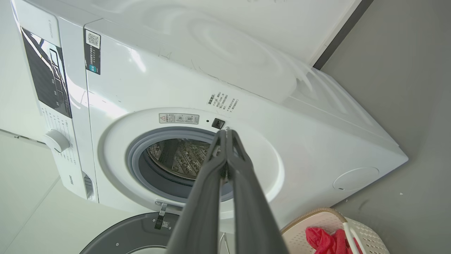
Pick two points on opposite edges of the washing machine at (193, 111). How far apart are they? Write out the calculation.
True size ≈ 84.9 cm
Edge pixels: (36, 97), (382, 128)
Apparent size = √((382 - 36)² + (128 - 97)²) = 347 px
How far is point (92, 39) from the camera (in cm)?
24.5
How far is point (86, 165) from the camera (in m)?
0.45
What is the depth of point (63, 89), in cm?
30.6
